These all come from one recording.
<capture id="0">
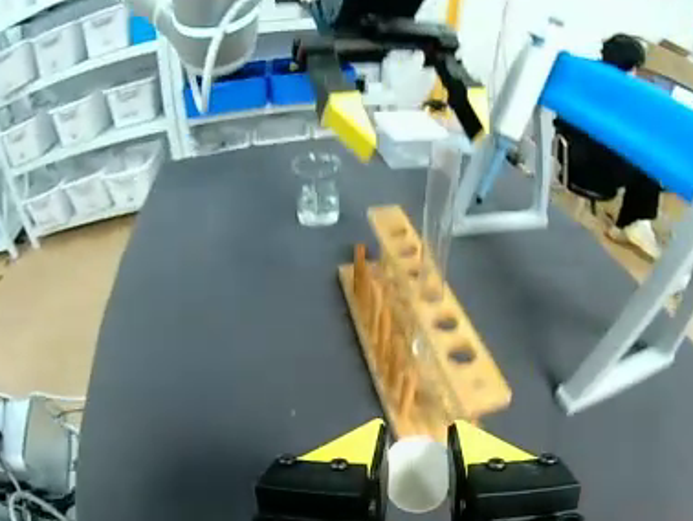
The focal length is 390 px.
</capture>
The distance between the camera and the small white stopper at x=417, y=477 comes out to 0.09 m.
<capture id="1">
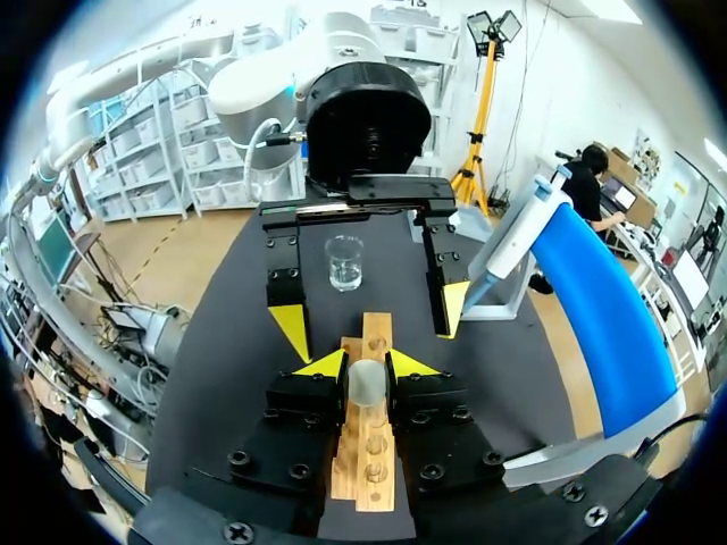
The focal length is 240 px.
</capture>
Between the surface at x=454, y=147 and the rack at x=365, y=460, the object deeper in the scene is the surface at x=454, y=147.
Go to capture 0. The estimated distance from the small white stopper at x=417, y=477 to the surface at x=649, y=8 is 3.91 m.
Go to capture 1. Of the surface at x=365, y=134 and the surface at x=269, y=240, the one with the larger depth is the surface at x=269, y=240.
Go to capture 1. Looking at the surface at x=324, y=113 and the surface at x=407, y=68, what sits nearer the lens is the surface at x=324, y=113.
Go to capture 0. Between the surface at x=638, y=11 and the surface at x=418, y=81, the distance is 2.17 m.
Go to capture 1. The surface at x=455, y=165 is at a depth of 2.12 m.
